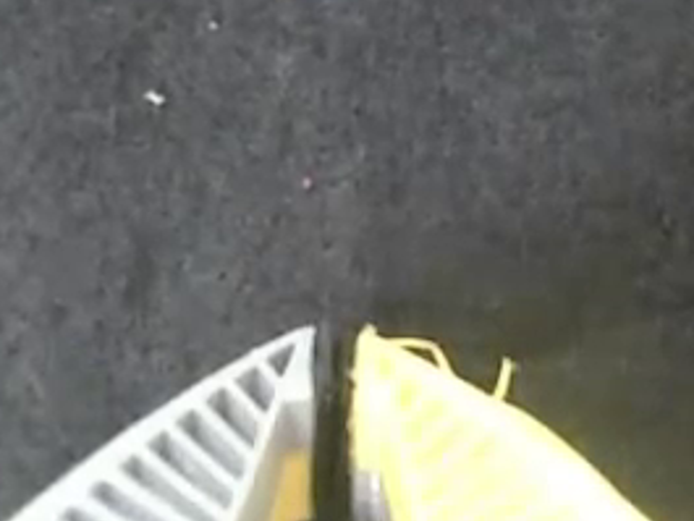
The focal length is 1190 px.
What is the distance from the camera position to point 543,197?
0.14 metres

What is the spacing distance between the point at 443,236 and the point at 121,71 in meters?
0.04

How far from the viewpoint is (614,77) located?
144 mm

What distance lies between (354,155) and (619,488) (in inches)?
1.99

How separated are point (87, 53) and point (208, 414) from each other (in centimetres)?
5.2

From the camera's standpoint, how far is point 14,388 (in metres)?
0.14

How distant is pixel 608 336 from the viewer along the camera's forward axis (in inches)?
5.67

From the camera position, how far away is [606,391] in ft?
0.47

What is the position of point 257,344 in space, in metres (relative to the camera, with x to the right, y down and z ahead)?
(-0.011, 0.010, 0.144)

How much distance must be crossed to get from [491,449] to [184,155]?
5.5 centimetres

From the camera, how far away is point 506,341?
0.14 metres

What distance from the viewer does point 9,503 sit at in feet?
0.47

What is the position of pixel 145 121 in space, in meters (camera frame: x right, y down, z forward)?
(-0.024, -0.017, 0.144)

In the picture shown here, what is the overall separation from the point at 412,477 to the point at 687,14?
0.07 metres

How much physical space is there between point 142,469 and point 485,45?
0.07 m

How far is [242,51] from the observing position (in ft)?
0.47

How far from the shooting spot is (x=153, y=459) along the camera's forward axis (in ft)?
0.36

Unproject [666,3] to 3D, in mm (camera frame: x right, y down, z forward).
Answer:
(40, -32, 144)
